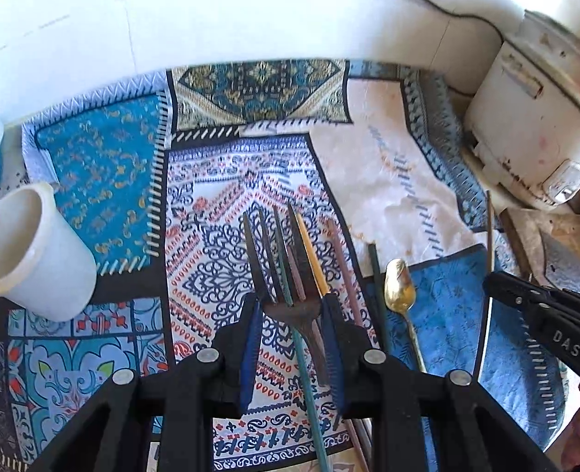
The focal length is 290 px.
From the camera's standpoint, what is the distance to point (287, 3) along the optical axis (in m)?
0.255

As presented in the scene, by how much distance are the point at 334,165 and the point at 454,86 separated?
0.311m

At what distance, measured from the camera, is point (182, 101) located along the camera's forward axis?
32.8 cm

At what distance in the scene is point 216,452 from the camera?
160mm

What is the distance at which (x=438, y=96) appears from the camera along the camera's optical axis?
0.358 m

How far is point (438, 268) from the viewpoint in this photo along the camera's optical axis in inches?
10.35

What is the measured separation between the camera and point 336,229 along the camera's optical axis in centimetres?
26.4

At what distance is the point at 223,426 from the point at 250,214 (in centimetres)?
18.9

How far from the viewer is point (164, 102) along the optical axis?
12.69 inches

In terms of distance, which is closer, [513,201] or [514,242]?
[514,242]

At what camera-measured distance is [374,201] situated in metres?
0.294

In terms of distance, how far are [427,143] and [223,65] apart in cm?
30.6

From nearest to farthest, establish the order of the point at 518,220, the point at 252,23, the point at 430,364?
the point at 430,364 < the point at 252,23 < the point at 518,220

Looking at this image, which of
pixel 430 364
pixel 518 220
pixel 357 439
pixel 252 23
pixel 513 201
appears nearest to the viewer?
pixel 357 439

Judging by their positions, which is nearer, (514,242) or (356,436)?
(356,436)

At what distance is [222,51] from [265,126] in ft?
0.386

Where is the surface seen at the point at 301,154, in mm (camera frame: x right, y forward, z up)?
(13, 317, 93)

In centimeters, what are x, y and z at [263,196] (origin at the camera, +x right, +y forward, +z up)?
(-2.7, 28.0, 3.9)

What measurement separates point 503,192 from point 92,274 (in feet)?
1.771

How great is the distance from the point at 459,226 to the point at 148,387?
327 millimetres

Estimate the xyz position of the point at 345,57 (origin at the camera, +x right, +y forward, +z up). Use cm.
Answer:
(7.7, 33.6, 24.9)

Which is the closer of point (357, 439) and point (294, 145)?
point (357, 439)

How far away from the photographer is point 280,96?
14.06 inches
